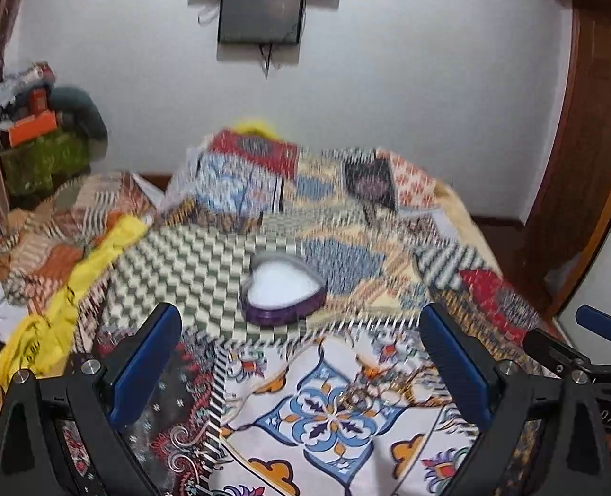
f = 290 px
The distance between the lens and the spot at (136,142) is 137.0 centimeters.
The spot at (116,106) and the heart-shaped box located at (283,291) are 158.9 centimeters apart.
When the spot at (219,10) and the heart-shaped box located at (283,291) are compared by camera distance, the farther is the spot at (219,10).
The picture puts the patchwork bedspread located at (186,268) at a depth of 34.8 centimeters.
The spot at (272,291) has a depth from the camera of 33.2 centimeters.
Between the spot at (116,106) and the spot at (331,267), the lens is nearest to the spot at (331,267).
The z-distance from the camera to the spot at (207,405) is 21.2 centimeters.
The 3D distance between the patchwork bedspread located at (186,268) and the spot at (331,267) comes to 19.5 centimeters.
